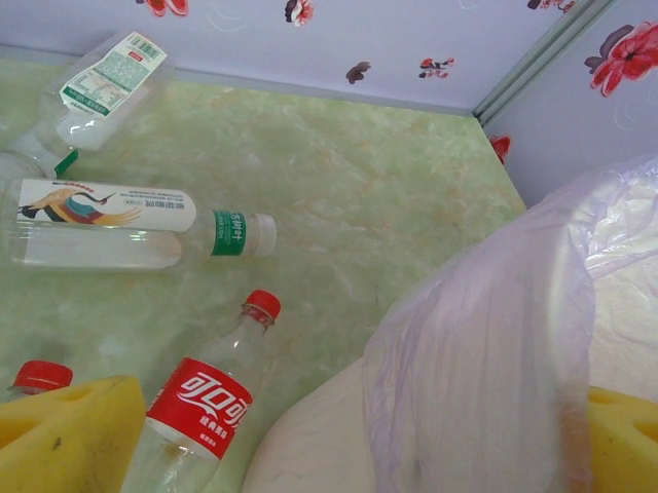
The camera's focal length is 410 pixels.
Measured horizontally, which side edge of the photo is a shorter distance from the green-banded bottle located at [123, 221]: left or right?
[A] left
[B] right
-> A
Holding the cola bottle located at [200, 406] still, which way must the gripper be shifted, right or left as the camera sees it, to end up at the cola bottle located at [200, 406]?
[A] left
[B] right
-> A
